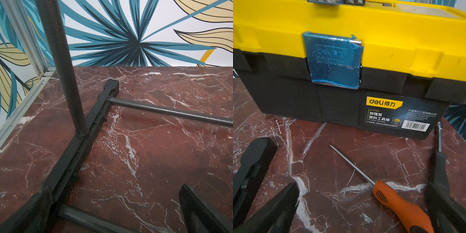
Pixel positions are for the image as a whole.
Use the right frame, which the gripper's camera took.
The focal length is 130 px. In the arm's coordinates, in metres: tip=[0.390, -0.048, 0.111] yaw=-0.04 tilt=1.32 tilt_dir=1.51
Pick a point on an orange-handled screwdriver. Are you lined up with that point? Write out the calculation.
Orange-handled screwdriver: at (395, 204)
Spot straight below the gripper: (355, 224)
Offset right in the picture ~ 0.046 m
Offset up in the picture ~ 0.016 m
Picture right, in the arm's axes = (cos(yaw), sin(yaw)) = (cos(-0.04), sin(-0.04)) = (0.999, -0.040)
Picture up, in the arm's axes = (-sin(yaw), cos(yaw)) = (0.040, 0.999)
Move = offset right * picture right + offset up * picture up = 0.046 * (0.999, -0.040) + 0.016 * (0.040, 0.999) = (0.047, 0.014) m
Target = tip + move = (0.390, -0.048) + (0.047, 0.014) = (0.437, -0.034) m
Distance to move = sqrt(0.047**2 + 0.014**2) = 0.049 m
Lined up (within 0.02 m)? 0.049 >= 0.02, so no
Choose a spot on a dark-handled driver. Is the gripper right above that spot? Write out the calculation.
Dark-handled driver: at (439, 161)
Spot straight below the gripper: (355, 224)
Offset right in the picture ~ 0.126 m
Offset up in the picture ~ 0.072 m
Picture right, in the arm's axes = (cos(yaw), sin(yaw)) = (cos(-0.04), sin(-0.04)) = (0.999, -0.040)
Picture up, in the arm's axes = (-sin(yaw), cos(yaw)) = (0.040, 0.999)
Move = offset right * picture right + offset up * picture up = 0.126 * (0.999, -0.040) + 0.072 * (0.040, 0.999) = (0.129, 0.067) m
Target = tip + move = (0.390, -0.048) + (0.129, 0.067) = (0.519, 0.019) m
Distance to move = sqrt(0.129**2 + 0.067**2) = 0.145 m
Lined up (within 0.02 m)? 0.145 >= 0.02, so no
